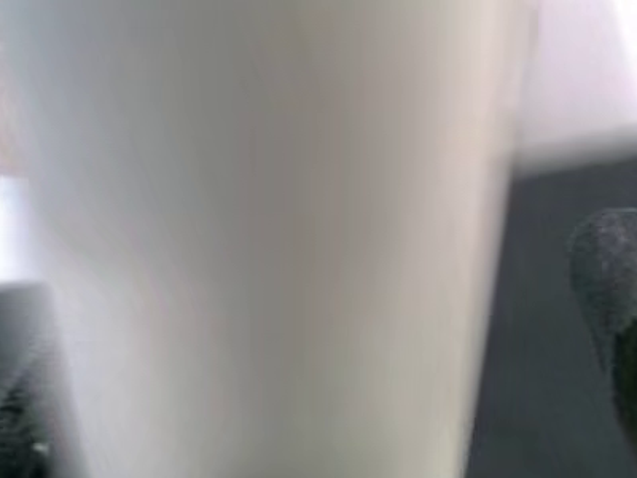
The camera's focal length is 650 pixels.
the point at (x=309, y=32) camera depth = 0.047 m
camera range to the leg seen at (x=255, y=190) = 0.052 m
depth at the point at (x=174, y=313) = 0.058 m
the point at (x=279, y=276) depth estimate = 0.056 m
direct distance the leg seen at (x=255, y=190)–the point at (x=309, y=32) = 0.013 m
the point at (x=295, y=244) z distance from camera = 0.055 m
